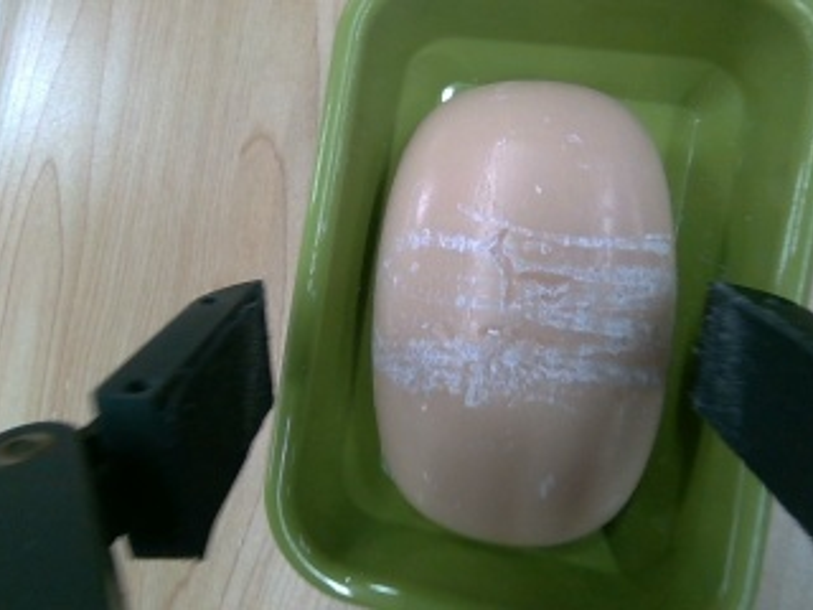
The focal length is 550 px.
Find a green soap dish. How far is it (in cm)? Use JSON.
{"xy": [725, 69], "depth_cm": 10.8}
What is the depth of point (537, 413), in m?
0.098
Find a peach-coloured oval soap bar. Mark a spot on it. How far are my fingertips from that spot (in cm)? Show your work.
Where the fingertips would meet: pixel (474, 341), depth ≈ 11.4 cm
Peach-coloured oval soap bar: pixel (527, 278), depth ≈ 9.7 cm
Ahead = object depth − fingertip depth = 9.7 − 11.4 = -1.7 cm
Right of the fingertips ≈ 0.8 cm
Down from the fingertips ≈ -1.2 cm
Distance = √(ahead² + right² + down²) = √((-1.7)² + 0.8² + (-1.2)²) = 2.2 cm
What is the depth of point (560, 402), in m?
0.098
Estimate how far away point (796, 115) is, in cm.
9.4
